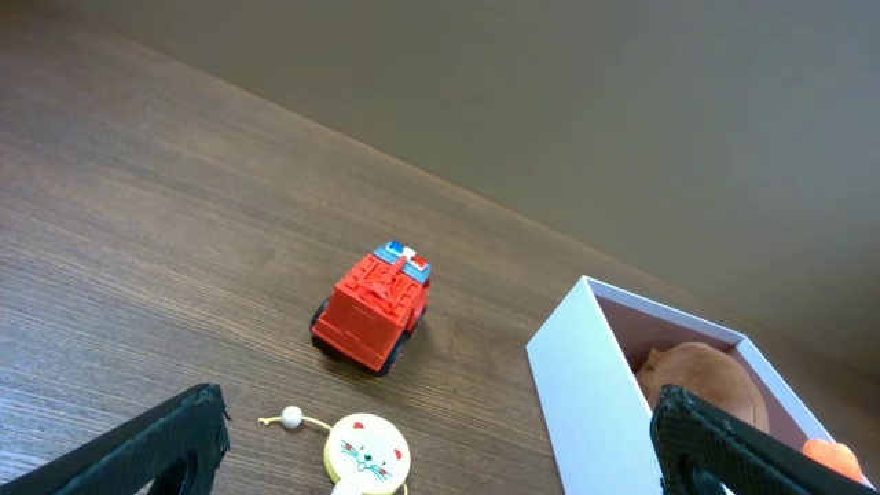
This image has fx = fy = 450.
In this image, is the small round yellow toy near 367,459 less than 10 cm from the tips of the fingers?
No
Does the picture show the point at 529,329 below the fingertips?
No.
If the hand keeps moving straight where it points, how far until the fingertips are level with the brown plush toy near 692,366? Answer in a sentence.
Moving straight along its axis, the tool tip reaches the level of the brown plush toy near 692,366 after 20.7 cm.
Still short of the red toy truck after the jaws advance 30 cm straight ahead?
No
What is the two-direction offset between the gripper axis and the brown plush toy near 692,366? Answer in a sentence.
In the end effector's frame, pointing the fingers straight at the brown plush toy near 692,366 calls for a shift of 20.2 cm to the right and 16.9 cm down.
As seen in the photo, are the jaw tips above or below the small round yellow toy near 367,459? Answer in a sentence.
The jaw tips appear above the small round yellow toy near 367,459 in the photo.
